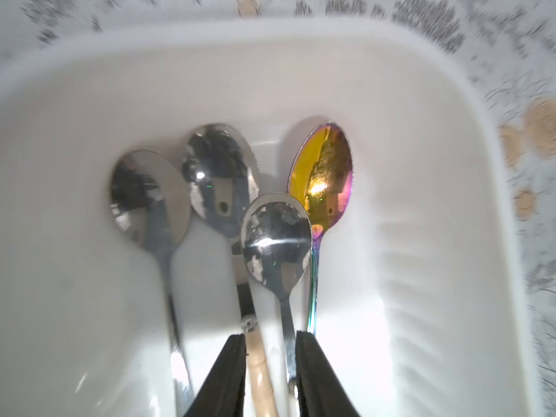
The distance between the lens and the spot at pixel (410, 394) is 13.9 cm.
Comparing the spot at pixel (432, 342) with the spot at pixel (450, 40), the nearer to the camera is the spot at pixel (432, 342).
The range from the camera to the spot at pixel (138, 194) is 10.0 cm.
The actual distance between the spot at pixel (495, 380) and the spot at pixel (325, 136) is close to 11.2 cm.
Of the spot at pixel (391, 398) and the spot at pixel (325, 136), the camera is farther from the spot at pixel (391, 398).
